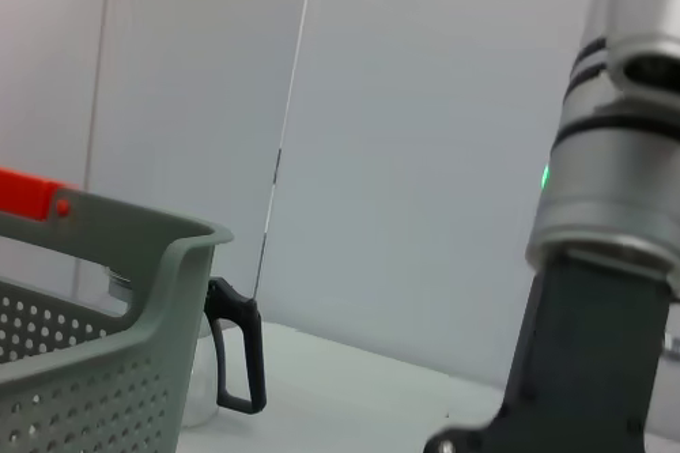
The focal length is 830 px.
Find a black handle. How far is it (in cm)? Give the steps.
Location: (225, 302)
Endpoints: (230, 286), (241, 410)
Apparent size = sqrt((241 - 230)^2 + (410 - 286)^2) = 124 px
Physical size: about 10.3 cm
Distance = focal length * physical size / apparent size = 830 * 10.3 / 124 = 68.9 cm
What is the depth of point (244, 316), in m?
0.638
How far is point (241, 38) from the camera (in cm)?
84.6
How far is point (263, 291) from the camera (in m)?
1.054
